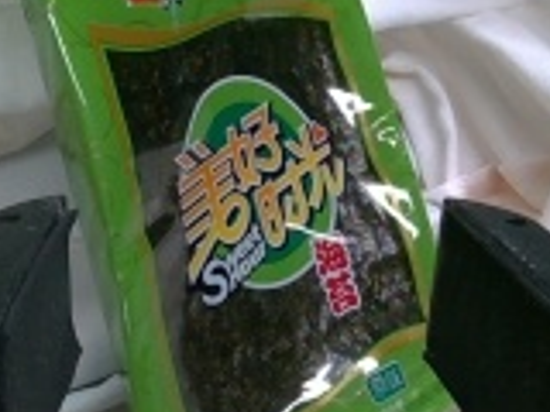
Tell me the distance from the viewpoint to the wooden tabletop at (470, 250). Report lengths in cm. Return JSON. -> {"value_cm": null}
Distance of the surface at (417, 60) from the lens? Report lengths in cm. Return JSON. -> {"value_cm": 27.9}
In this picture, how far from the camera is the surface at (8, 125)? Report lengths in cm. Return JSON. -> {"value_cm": 19.8}
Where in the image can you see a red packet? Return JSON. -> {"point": null}
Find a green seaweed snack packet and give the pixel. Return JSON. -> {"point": [259, 190]}
